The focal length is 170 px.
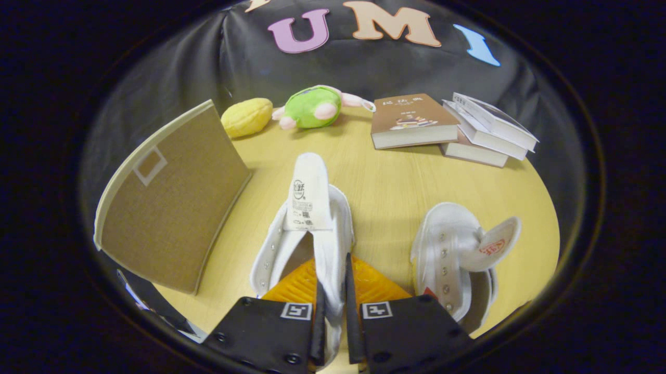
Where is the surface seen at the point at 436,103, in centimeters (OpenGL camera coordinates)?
(24.1, 25.0, -30.4)

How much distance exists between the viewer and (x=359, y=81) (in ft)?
1.944

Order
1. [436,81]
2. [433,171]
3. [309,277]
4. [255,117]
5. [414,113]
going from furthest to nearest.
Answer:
1. [436,81]
2. [255,117]
3. [414,113]
4. [433,171]
5. [309,277]

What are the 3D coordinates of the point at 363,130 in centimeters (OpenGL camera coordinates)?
(6.3, 17.5, -38.2)

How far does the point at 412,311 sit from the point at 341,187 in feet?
0.715

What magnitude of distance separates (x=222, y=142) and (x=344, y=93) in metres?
0.327

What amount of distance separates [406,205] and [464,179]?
0.447 ft

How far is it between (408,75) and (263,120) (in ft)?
1.979

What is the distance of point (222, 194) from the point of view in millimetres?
224

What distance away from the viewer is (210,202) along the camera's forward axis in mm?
198

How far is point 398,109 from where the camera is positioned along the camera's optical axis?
33.9cm

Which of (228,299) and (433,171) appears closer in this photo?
(228,299)

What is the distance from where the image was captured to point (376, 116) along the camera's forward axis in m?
0.346

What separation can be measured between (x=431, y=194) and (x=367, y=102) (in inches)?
12.23

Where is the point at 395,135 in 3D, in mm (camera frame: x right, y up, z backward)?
(108, 122, -285)

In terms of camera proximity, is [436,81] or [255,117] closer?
[255,117]

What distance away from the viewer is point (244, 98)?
2.333ft

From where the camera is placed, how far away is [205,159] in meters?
0.180

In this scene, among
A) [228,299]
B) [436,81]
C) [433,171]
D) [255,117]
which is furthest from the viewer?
[436,81]

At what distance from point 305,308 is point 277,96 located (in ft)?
3.161

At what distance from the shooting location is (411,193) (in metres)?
0.232

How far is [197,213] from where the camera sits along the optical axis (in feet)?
0.563

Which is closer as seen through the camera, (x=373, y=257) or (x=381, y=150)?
(x=373, y=257)
